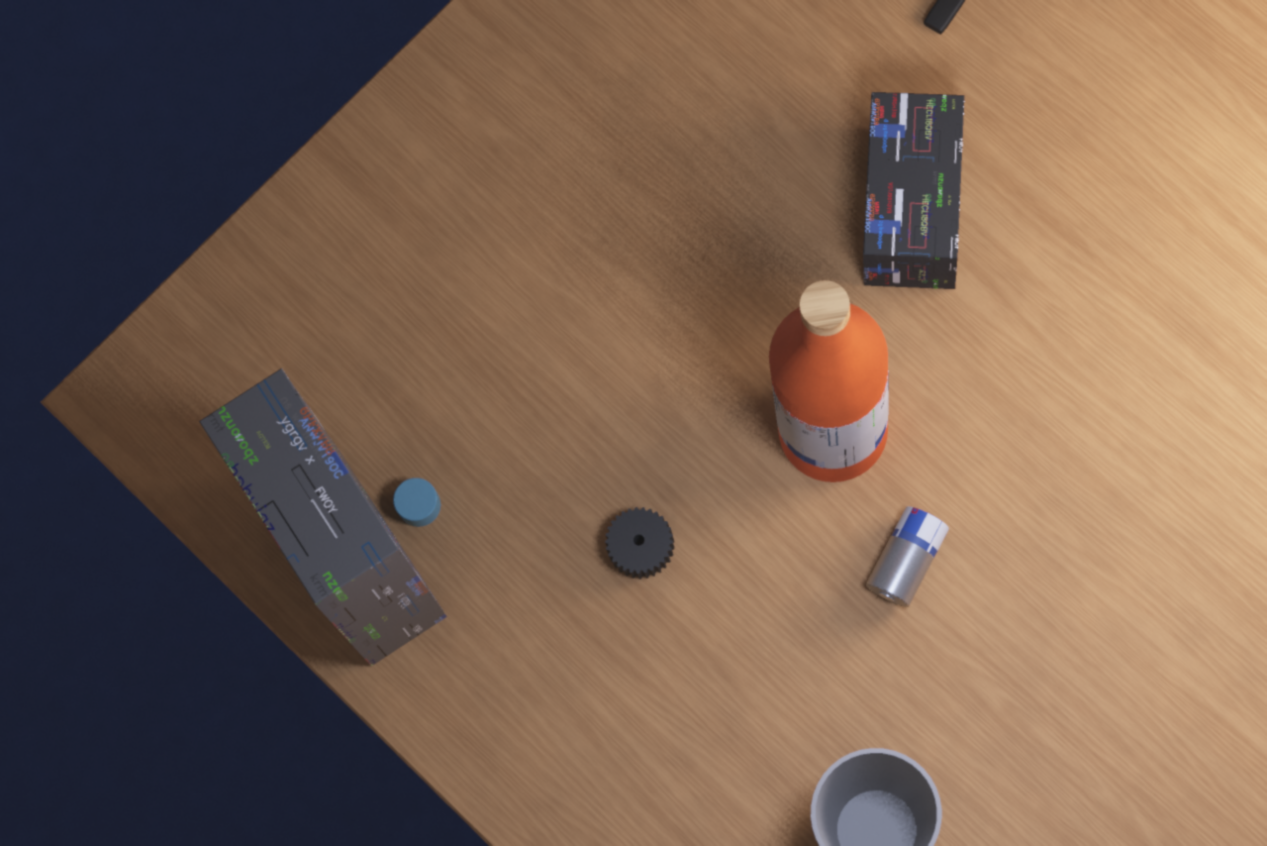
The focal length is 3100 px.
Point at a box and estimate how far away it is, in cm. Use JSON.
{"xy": [322, 518], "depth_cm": 194.4}
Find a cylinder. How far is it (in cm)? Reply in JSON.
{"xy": [417, 502], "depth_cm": 214.8}
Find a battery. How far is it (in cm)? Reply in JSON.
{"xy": [907, 557], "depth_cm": 209.9}
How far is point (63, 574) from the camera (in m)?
2.980
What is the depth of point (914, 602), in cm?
212.4
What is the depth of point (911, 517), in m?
2.108
